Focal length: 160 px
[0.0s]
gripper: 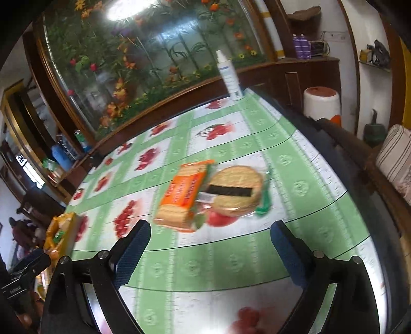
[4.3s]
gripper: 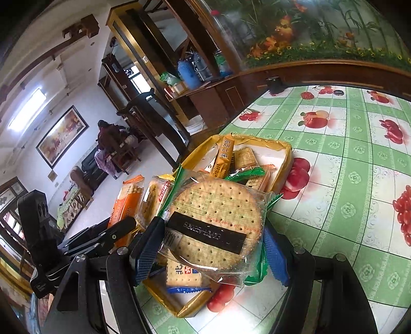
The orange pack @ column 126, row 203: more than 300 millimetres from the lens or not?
nope

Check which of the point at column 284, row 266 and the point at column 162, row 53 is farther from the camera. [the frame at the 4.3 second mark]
For the point at column 284, row 266 versus the point at column 162, row 53, the deeper object is the point at column 162, row 53.

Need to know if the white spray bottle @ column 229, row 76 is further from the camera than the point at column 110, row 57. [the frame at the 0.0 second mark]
nope

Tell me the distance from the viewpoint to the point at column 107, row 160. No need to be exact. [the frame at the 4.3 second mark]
Measured from the camera, the point at column 107, row 160 is 2661 millimetres away.

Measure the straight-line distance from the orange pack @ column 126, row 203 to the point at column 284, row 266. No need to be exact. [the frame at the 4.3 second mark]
The 3D distance between the orange pack @ column 126, row 203 and the point at column 284, row 266 comes to 194 millimetres.

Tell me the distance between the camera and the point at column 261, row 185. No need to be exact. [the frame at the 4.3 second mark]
The point at column 261, row 185 lies at roughly 206 millimetres from the camera.

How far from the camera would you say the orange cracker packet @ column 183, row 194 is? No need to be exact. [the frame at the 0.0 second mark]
The orange cracker packet @ column 183, row 194 appears at a camera distance of 217 millimetres.

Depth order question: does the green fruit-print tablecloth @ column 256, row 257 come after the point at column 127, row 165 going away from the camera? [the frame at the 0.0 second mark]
nope

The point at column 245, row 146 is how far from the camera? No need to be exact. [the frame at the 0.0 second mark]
The point at column 245, row 146 lies at roughly 276 millimetres from the camera.

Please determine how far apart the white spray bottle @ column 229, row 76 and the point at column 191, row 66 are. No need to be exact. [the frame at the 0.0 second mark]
The real-world distance between the white spray bottle @ column 229, row 76 and the point at column 191, row 66 is approximately 851 millimetres.

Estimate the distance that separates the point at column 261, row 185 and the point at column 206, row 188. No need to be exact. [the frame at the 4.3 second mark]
The actual distance between the point at column 261, row 185 and the point at column 206, row 188 is close to 109 millimetres.

